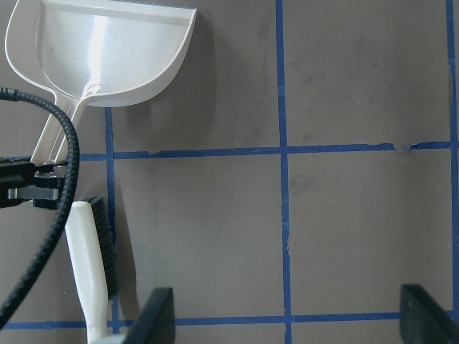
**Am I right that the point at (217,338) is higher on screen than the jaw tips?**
no

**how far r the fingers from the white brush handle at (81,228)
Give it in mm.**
391 millimetres

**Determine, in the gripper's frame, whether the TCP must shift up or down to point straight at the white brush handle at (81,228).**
down

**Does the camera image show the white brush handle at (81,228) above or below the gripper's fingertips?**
above

